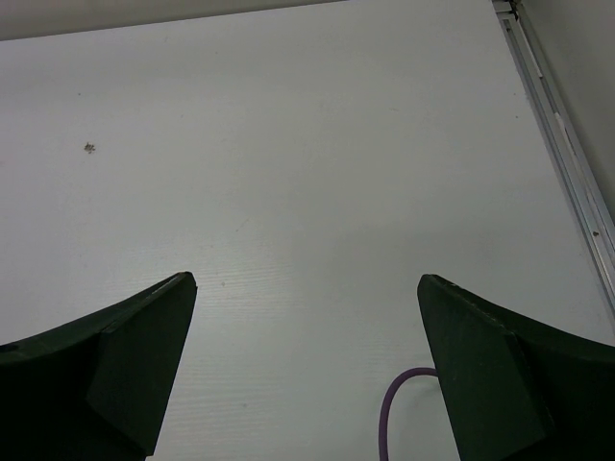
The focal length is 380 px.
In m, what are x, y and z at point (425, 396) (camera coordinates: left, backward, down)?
(-0.115, -0.357, 0.159)

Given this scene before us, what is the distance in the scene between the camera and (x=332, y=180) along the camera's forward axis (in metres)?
0.468

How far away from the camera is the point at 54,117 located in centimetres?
56.8

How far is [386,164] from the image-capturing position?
0.469 m

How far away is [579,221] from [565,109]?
16.2 centimetres

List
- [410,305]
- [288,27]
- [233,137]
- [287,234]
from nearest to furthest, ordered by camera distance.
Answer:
[410,305]
[287,234]
[233,137]
[288,27]

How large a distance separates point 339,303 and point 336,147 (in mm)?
203

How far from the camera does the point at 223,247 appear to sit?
1.464 ft

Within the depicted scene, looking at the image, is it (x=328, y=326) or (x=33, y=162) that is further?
(x=33, y=162)

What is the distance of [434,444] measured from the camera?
1.116ft

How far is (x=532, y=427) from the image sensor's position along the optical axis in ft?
0.242

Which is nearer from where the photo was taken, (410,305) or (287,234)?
(410,305)

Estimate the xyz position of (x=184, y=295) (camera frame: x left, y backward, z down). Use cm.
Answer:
(4.4, -14.0, 2.5)

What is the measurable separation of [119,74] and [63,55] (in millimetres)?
126

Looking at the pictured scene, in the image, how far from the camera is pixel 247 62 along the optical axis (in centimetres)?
57.1

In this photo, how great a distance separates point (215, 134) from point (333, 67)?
197 mm

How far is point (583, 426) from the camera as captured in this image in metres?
0.061

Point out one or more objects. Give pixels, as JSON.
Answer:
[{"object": "purple cable", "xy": [385, 408]}]
